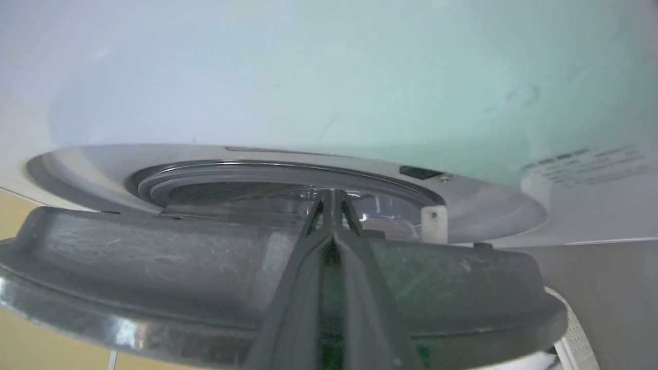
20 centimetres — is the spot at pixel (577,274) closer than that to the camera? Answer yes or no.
No.
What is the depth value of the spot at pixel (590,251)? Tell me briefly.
Around 40.4 centimetres.
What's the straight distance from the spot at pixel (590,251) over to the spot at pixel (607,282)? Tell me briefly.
Straight line: 5.1 centimetres.
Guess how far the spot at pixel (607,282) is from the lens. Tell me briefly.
38.0 centimetres or so.
